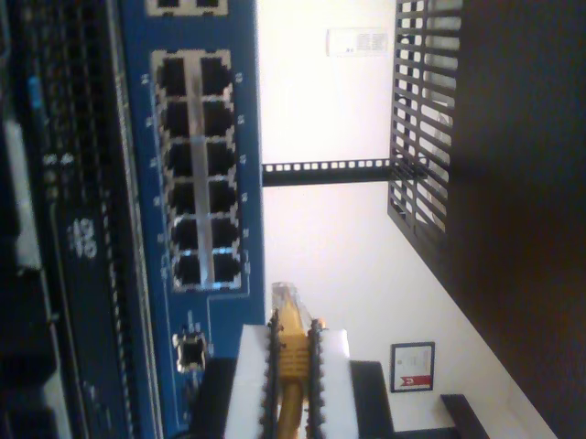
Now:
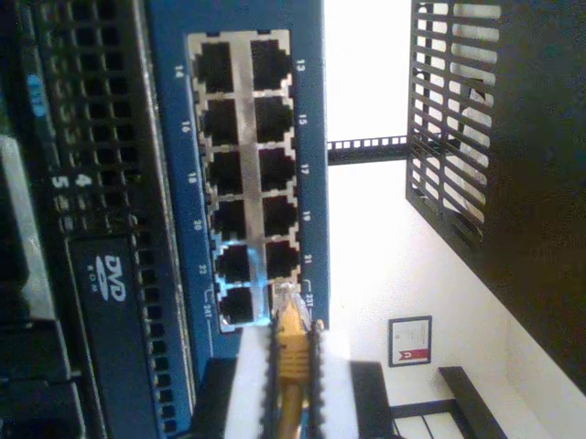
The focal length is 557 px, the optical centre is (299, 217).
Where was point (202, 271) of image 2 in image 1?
[160, 239]
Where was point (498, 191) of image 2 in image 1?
[457, 204]
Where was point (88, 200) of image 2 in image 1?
[70, 175]
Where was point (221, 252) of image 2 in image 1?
[175, 224]
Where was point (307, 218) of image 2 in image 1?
[244, 199]
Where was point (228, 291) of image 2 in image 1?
[181, 256]
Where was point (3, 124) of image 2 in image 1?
[9, 113]
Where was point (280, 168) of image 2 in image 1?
[223, 158]
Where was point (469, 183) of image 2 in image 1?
[435, 197]
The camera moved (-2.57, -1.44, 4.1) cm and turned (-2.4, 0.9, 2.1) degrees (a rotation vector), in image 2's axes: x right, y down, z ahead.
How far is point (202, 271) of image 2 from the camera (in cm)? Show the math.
In image 1: (160, 239)
Lens distortion: small
With the camera's turn undone = (160, 239) rotated by (2.4, -0.9, -2.1) degrees = (151, 221)
Shift in x = 151 - 202 = -51 px
Pixels from centre = 151 - 299 = -148 px
Depth = (focal length * move right - pixels from centre * move ahead) / shift = (557 * (-2.57) - (-148) * 4.1) / (-51) = (-1431.49 - (-606.8)) / (-51) = -824.69 / (-51) = 16.2 cm
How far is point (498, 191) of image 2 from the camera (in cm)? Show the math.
In image 1: (457, 204)
Lens distortion: small
With the camera's turn undone = (457, 204) rotated by (2.4, -0.9, -2.1) degrees = (447, 175)
Shift in x = 447 - 498 = -51 px
Pixels from centre = 447 - 299 = 148 px
Depth = (focal length * move right - pixels from centre * move ahead) / shift = (557 * (-2.57) - 148 * 4.1) / (-51) = (-1431.49 - 606.8) / (-51) = -2038.29 / (-51) = 40.0 cm
